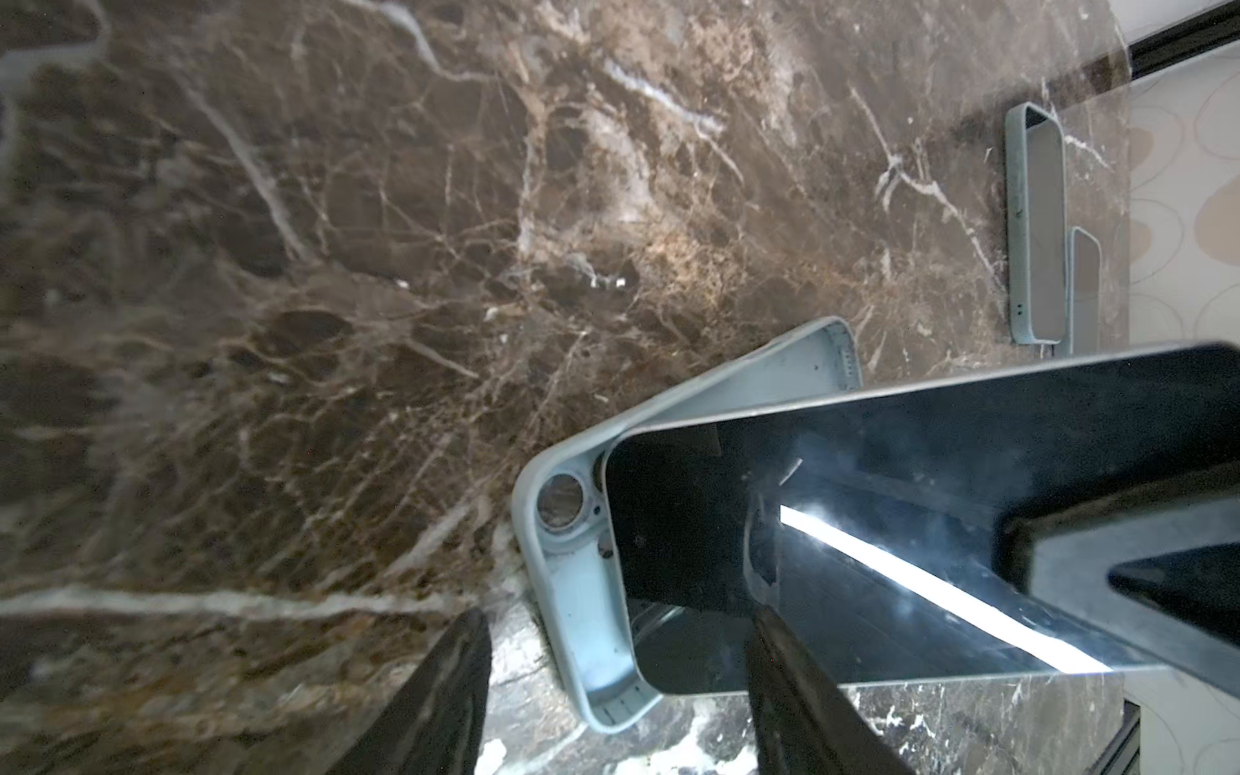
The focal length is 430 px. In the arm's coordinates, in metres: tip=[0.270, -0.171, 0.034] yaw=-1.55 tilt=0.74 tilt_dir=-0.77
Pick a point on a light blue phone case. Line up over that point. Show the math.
Light blue phone case: at (577, 604)
Spot straight below the gripper: (558, 594)
Gap right in the image ≈ 0.006 m
Gap up in the image ≈ -0.004 m
Image right, in the arm's axes = (cos(yaw), sin(yaw)) = (cos(-1.55), sin(-1.55)) = (0.021, -1.000)
Image up, in the arm's axes = (-sin(yaw), cos(yaw)) = (1.000, 0.021)
Move = gap right × image right + gap up × image up = 0.006 × (0.021, -1.000) + (-0.004) × (1.000, 0.021) = (-0.004, -0.006) m
New position = tip + move = (0.270, -0.171) + (-0.004, -0.006) = (0.266, -0.177) m
Distance to move = √((-0.004)² + (-0.006)²) = 0.007 m
Lined up already (within 0.02 m)? 0.007 < 0.02, so yes
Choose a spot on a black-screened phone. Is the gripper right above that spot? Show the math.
Black-screened phone: at (872, 502)
Spot straight below the gripper: (558, 594)
Gap right in the image ≈ 0.058 m
Gap up in the image ≈ 0.025 m
Image right, in the arm's axes = (cos(yaw), sin(yaw)) = (cos(-1.55), sin(-1.55)) = (0.021, -1.000)
Image up, in the arm's axes = (-sin(yaw), cos(yaw)) = (1.000, 0.021)
Move = gap right × image right + gap up × image up = 0.058 × (0.021, -1.000) + 0.025 × (1.000, 0.021) = (0.026, -0.057) m
New position = tip + move = (0.270, -0.171) + (0.026, -0.057) = (0.296, -0.228) m
Distance to move = √(0.026² + (-0.057)²) = 0.063 m
Lined up (within 0.02 m)? 0.063 ≥ 0.02, so no
